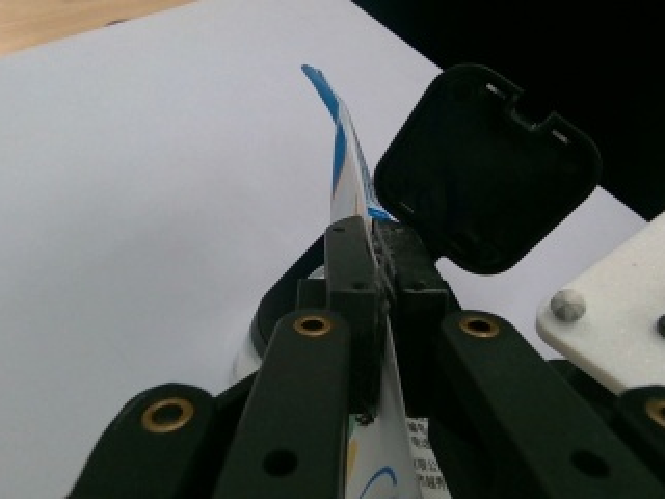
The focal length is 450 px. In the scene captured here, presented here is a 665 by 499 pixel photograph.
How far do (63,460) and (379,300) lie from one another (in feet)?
0.599

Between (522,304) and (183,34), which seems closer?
(522,304)

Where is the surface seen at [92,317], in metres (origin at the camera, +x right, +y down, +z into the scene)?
(-0.123, 0.035, 0.228)

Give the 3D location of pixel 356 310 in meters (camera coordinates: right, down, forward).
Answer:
(0.004, 0.011, 0.085)

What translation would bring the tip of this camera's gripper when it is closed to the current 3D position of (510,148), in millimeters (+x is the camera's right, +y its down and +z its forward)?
(61, -41, 64)

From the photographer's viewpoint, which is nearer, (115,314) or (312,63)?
(115,314)

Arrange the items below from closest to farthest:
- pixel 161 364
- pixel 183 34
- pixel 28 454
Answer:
pixel 28 454
pixel 161 364
pixel 183 34

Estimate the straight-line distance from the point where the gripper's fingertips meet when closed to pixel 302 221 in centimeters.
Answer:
19.8

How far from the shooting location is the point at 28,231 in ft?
0.790

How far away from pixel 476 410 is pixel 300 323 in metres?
0.031

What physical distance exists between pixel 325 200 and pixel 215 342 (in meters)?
0.131

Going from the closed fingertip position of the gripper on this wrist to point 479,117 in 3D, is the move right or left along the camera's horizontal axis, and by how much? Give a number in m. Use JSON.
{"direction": "right", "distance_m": 0.050}

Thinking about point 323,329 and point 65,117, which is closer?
point 323,329

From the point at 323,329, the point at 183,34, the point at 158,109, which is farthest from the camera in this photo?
the point at 183,34

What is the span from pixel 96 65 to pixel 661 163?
2.088ft

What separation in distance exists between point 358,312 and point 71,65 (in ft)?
1.094

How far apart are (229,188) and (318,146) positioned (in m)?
0.087

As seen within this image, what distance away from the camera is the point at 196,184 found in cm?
29.5

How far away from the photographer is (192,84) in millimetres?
345

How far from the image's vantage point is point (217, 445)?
2.42 inches

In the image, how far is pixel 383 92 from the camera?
1.381ft

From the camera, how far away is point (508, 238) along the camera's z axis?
19.0cm

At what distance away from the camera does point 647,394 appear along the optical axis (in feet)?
0.208

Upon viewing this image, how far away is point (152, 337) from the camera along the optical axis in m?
0.233

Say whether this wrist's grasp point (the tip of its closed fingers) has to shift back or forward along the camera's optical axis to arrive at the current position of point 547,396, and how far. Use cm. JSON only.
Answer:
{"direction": "back", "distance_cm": 5.2}

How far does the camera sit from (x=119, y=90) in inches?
12.54

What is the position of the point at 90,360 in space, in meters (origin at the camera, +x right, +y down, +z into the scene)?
(-0.118, 0.054, 0.217)
